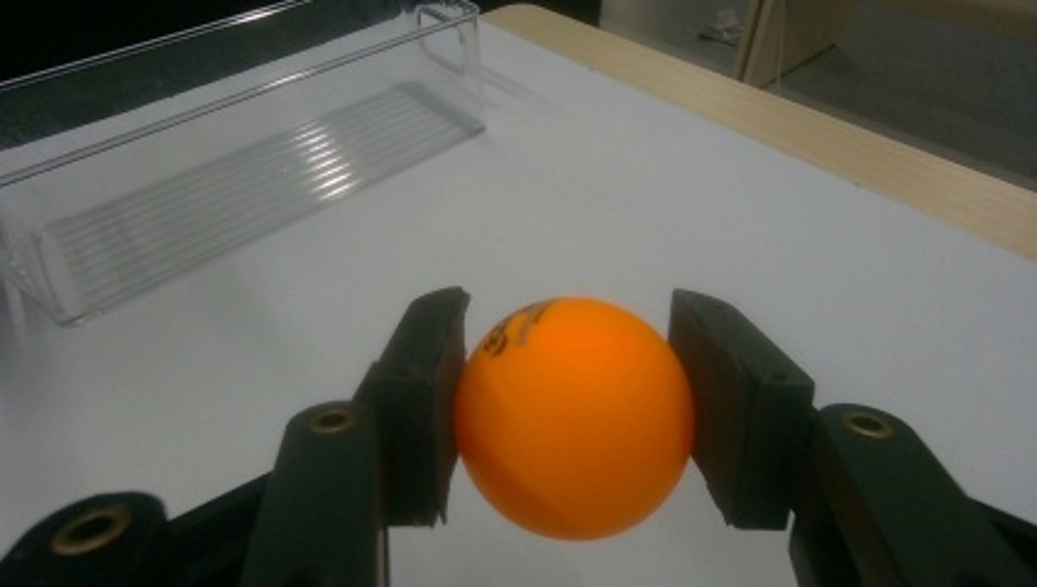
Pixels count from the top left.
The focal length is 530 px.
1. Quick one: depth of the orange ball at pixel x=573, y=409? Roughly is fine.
Roughly 7 centimetres
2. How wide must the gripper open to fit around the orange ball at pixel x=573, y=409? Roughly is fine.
Roughly 4 centimetres
